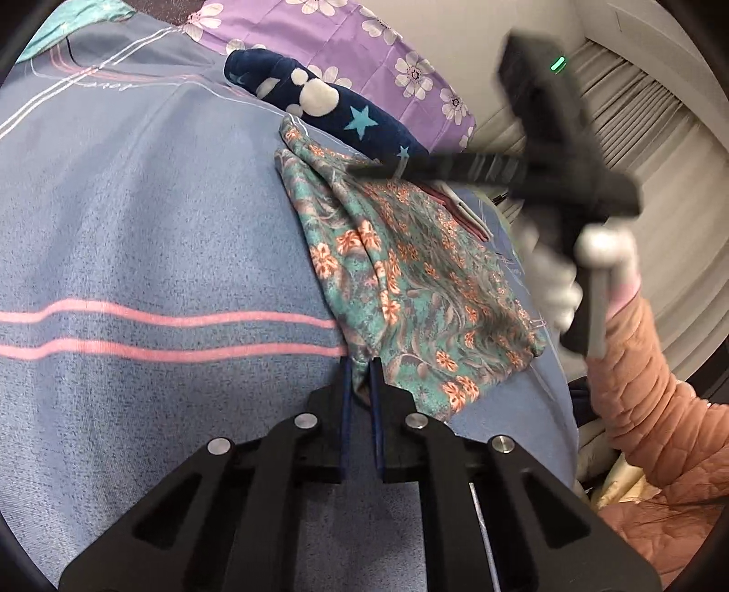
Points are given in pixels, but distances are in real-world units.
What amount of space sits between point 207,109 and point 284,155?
4.12 inches

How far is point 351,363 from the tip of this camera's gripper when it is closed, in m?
0.01

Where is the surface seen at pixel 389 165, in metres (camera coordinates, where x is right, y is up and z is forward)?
(0.016, 0.073, 0.144)

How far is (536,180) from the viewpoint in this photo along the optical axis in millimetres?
102

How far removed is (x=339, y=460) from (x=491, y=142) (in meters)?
2.01

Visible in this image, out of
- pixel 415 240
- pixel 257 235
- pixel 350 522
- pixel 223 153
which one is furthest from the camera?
pixel 415 240

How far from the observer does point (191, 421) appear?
6.9cm

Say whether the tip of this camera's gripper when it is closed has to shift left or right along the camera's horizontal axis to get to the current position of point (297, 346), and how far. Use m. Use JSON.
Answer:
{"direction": "left", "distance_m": 0.026}

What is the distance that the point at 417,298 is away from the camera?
0.17 m

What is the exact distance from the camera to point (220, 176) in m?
0.14

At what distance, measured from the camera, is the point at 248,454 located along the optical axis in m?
0.06

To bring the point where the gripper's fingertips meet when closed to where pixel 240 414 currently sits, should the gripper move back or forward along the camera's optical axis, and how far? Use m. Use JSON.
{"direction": "back", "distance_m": 0.050}

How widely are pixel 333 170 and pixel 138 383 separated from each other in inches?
7.37

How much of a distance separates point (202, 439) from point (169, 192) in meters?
0.12

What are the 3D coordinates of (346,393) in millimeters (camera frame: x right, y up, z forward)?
(-5, -35, 97)

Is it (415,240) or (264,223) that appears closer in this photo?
(264,223)

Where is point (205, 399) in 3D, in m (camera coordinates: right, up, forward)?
(-0.050, -0.033, 0.076)

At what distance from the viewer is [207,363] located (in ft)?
0.27

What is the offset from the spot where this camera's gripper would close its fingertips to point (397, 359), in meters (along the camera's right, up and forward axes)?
(0.018, 0.003, 0.005)

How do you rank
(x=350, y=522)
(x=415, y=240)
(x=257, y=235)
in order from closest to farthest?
(x=350, y=522), (x=257, y=235), (x=415, y=240)

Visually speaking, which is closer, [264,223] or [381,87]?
[264,223]

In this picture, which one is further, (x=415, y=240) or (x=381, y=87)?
(x=381, y=87)

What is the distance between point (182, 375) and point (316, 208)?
0.399ft

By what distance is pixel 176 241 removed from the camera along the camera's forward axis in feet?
0.33

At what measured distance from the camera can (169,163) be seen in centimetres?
12.0

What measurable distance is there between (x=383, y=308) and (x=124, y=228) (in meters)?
0.13

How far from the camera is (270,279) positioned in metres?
0.12
